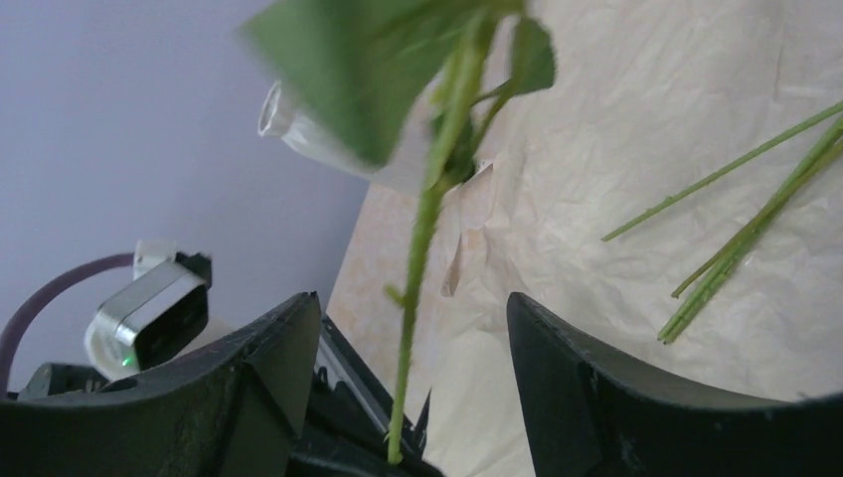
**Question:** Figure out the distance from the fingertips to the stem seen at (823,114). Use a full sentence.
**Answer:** The stem seen at (823,114) lies roughly 28.2 centimeters from the fingertips.

